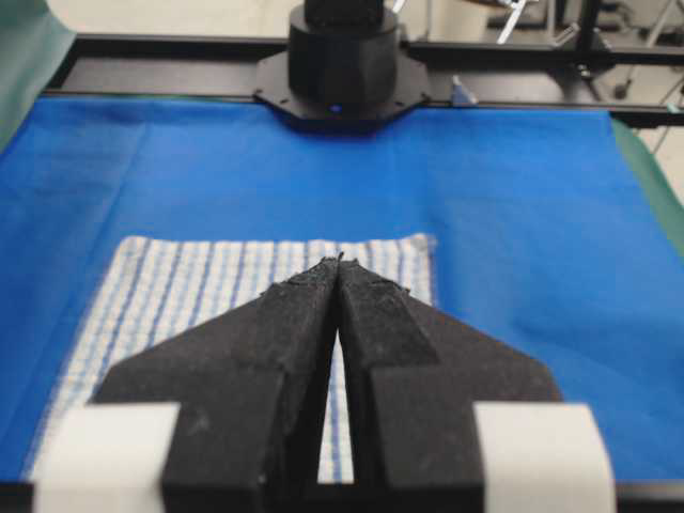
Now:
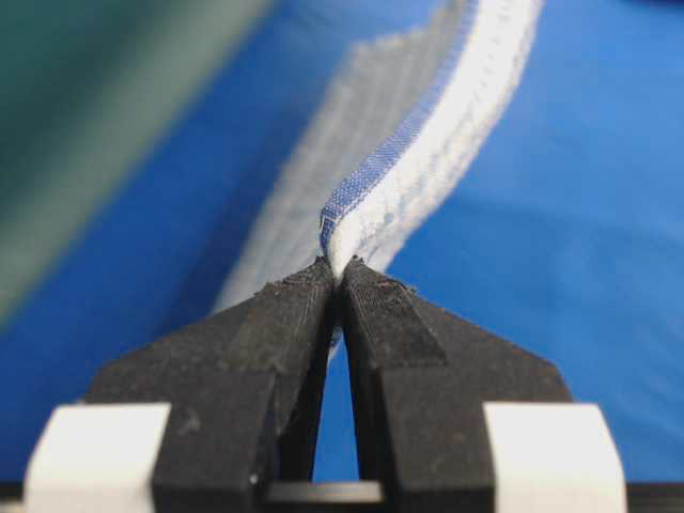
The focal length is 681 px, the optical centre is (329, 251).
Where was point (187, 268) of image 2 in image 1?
out of view
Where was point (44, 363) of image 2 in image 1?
out of view
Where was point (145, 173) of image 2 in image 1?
out of view
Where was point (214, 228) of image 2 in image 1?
out of view
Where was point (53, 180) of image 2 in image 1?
out of view
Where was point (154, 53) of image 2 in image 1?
out of view
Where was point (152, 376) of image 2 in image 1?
on the gripper
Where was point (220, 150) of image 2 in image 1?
out of view
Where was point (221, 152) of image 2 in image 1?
out of view
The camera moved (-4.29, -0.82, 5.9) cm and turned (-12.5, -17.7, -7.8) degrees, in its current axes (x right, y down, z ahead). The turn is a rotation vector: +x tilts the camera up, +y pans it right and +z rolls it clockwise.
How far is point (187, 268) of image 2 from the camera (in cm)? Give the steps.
Same point in image 1: out of view, so can't triangulate
Depth: about 41.1 cm
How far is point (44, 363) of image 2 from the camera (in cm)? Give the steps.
Same point in image 1: out of view, so can't triangulate
Depth: about 37.4 cm
